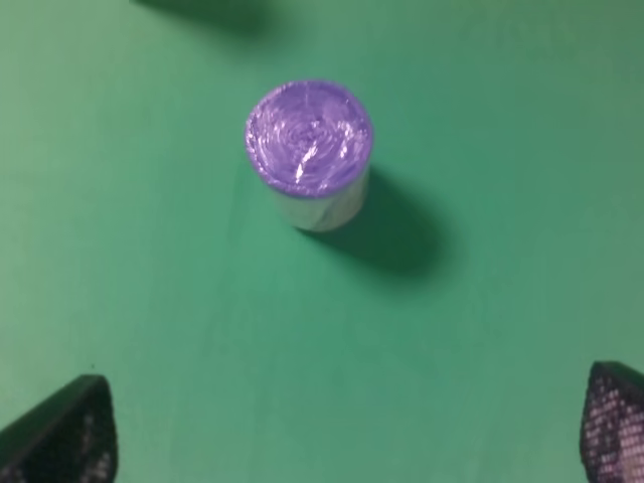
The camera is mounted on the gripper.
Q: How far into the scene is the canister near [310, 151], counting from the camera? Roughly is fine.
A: 31 cm
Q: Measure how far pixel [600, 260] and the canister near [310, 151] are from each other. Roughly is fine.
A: 23 cm
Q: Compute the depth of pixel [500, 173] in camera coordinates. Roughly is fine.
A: 43 cm
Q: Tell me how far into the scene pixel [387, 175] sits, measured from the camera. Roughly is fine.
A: 43 cm
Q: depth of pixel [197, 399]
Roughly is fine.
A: 40 cm
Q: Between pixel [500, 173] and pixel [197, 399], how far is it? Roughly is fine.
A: 26 cm
